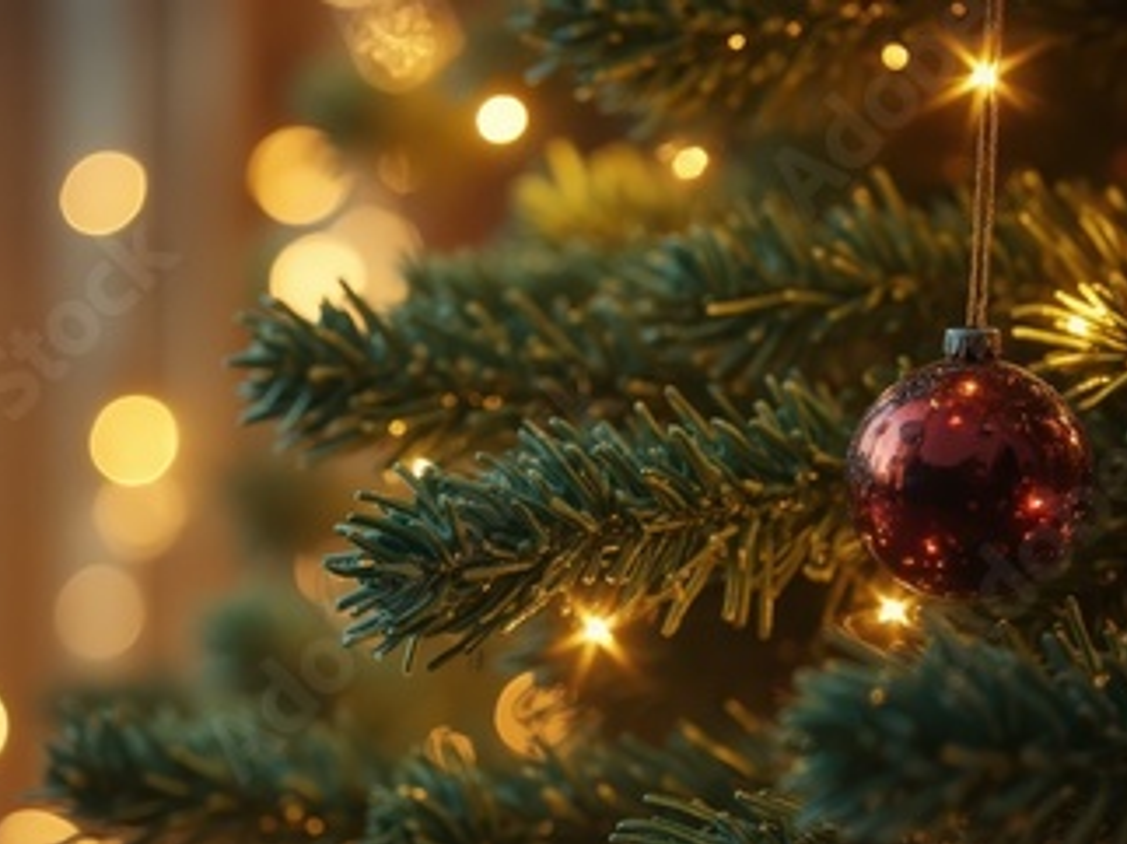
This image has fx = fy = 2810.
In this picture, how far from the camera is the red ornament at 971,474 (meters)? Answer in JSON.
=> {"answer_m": 0.685}
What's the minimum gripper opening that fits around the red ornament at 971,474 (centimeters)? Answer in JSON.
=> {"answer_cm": 5.9}
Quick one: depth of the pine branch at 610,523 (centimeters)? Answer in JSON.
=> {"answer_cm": 70.7}
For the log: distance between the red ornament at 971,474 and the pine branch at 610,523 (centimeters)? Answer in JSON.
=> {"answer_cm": 9.1}
